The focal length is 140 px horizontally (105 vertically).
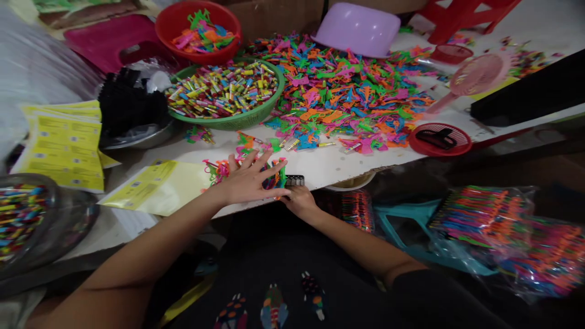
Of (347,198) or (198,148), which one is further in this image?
(347,198)

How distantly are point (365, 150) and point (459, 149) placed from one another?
9.97 inches

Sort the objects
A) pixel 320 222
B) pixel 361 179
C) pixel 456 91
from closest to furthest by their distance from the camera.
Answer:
pixel 320 222
pixel 456 91
pixel 361 179

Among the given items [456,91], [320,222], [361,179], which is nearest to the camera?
[320,222]

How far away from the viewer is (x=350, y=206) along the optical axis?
2.177 ft

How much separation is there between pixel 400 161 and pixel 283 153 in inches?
13.58

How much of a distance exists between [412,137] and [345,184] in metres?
0.33

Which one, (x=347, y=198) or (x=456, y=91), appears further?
(x=347, y=198)

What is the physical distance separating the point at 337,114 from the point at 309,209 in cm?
37.3

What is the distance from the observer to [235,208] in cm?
39.3

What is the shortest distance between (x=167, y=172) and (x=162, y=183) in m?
0.05

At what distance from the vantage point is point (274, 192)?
25.7 cm

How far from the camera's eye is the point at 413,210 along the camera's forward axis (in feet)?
1.89

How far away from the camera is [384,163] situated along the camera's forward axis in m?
0.43

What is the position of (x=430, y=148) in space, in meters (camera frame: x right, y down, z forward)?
(0.414, -0.060, 0.413)

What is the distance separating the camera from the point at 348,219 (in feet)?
2.08

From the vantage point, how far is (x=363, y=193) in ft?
2.12

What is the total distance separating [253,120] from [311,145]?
0.656 feet

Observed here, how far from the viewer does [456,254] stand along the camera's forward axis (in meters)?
0.47

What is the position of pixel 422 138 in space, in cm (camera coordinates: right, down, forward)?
(41.5, -10.6, 44.0)

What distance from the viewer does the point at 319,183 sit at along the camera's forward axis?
1.345 ft

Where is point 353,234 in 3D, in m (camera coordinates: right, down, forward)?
(0.135, 0.186, 0.290)

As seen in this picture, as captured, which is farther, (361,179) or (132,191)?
(361,179)
